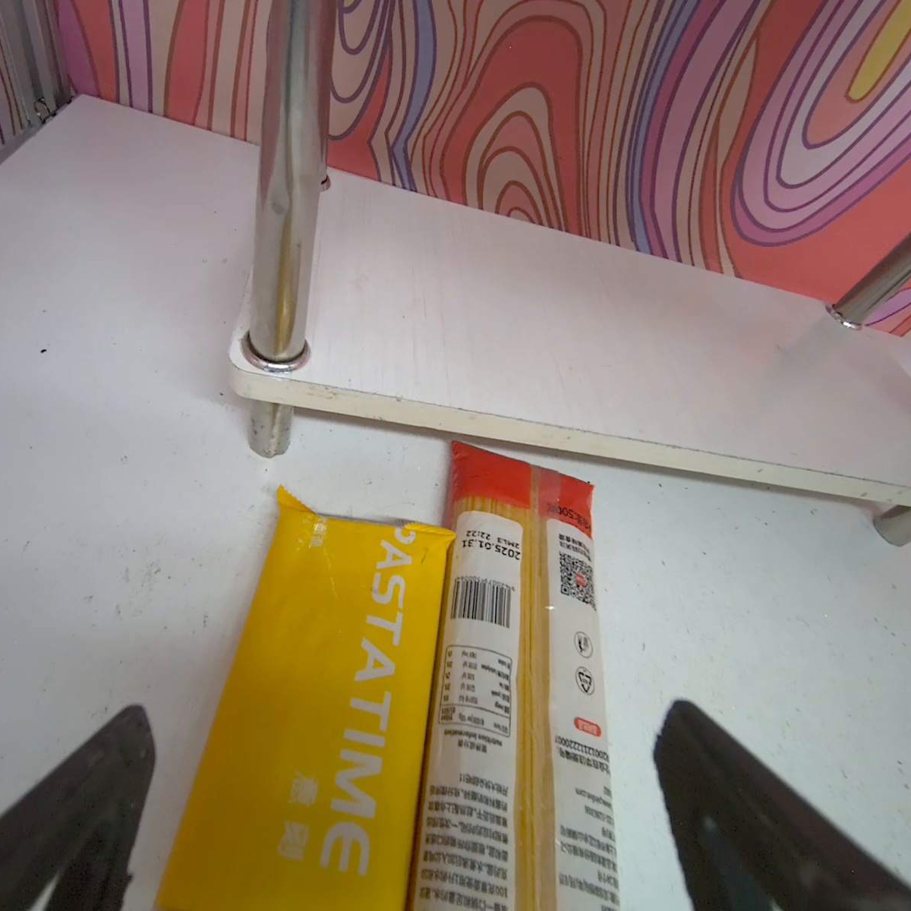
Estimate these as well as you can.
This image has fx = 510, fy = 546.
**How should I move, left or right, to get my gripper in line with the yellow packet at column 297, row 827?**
Left

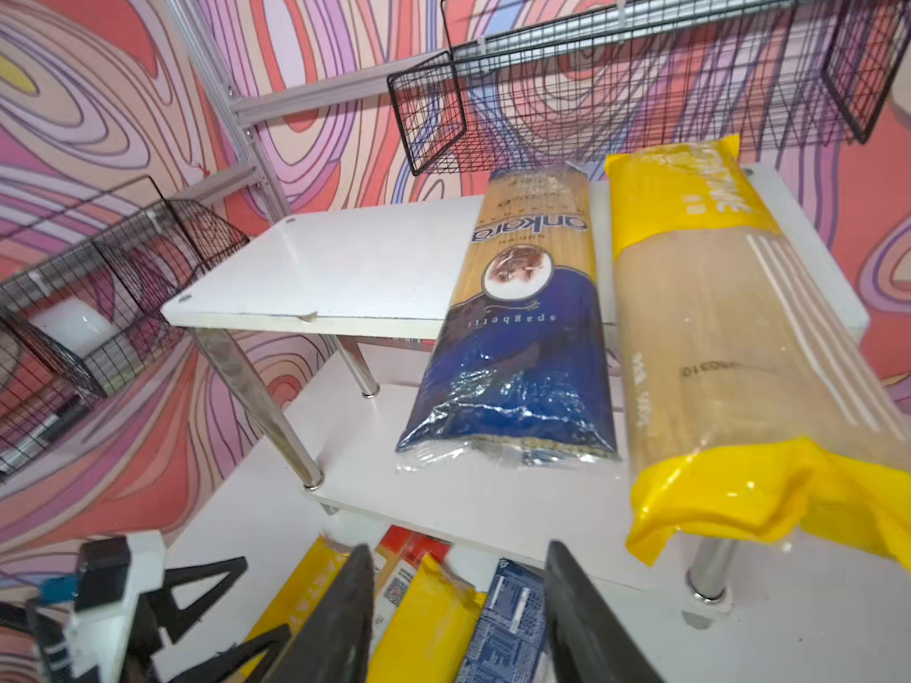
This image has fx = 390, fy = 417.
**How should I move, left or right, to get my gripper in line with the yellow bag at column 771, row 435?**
Right

